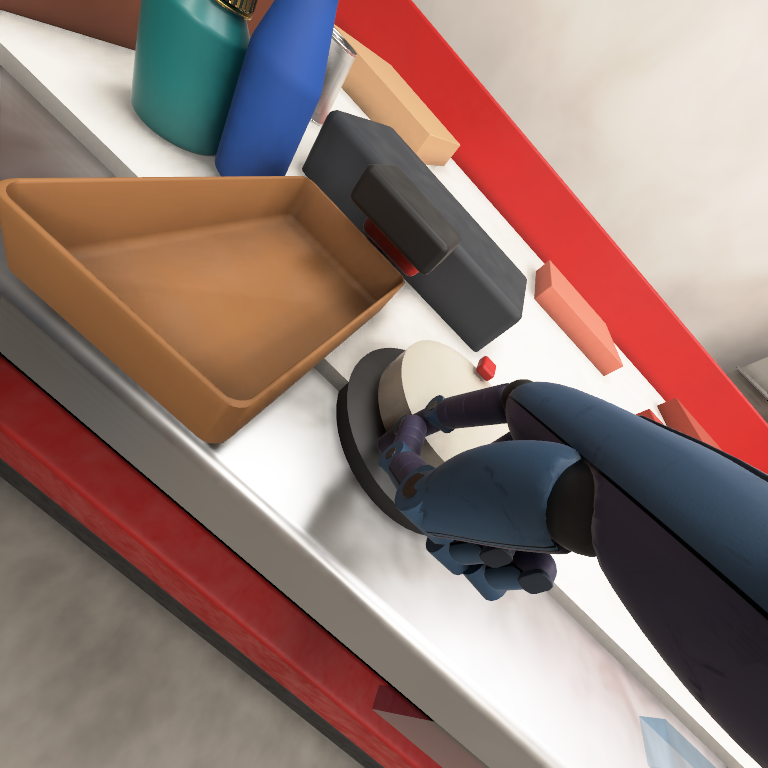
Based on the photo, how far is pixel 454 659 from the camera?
0.665 ft

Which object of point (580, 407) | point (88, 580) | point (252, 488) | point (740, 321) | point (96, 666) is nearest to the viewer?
point (580, 407)

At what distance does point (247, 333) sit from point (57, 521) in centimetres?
93.6

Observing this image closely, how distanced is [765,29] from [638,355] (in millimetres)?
1164

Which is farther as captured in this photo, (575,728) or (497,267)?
(497,267)

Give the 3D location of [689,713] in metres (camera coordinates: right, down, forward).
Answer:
(0.284, 0.306, 0.300)

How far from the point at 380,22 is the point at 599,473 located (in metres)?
1.604

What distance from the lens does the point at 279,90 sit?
23.6 cm

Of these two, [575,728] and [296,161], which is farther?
[296,161]

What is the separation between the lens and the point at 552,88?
1385mm

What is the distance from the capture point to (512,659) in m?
0.229

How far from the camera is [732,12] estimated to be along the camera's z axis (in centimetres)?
112.6

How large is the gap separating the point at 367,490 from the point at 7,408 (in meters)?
0.699

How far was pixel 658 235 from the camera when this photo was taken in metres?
1.494

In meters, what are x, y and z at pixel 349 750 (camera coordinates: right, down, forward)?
(-0.088, 0.934, 0.824)

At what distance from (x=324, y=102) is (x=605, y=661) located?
753 millimetres

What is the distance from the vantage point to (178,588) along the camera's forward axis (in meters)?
0.626

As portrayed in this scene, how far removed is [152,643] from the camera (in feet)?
2.517

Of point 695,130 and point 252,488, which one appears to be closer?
point 252,488

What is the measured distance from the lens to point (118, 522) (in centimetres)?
55.7

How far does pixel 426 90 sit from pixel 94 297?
56.56 inches

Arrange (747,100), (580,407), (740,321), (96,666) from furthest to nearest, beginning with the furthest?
(740,321), (747,100), (96,666), (580,407)

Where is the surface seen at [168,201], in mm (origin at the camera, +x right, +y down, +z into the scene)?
(-128, -109, 193)
